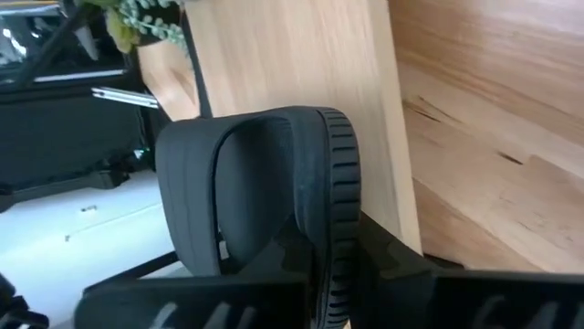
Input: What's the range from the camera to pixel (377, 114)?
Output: 125 millimetres
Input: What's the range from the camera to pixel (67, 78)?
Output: 648 millimetres
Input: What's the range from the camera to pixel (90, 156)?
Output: 787 millimetres
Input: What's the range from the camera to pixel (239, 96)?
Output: 221 millimetres
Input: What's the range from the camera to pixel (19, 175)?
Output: 700 millimetres
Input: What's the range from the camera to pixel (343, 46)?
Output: 129 millimetres
